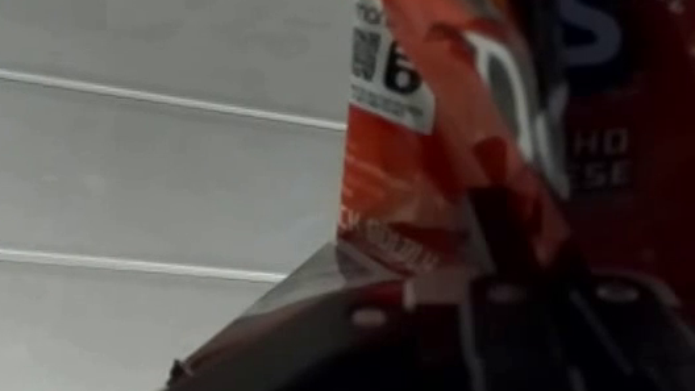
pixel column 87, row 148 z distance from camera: 57.0 centimeters
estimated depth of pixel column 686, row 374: 10.3 centimeters
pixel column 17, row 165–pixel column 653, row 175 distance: 46.5 centimeters
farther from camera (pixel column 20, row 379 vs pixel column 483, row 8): Pixel column 20, row 379
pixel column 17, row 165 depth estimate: 55.1 centimeters
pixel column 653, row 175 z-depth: 15.1 centimeters
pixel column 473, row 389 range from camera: 9.9 centimeters
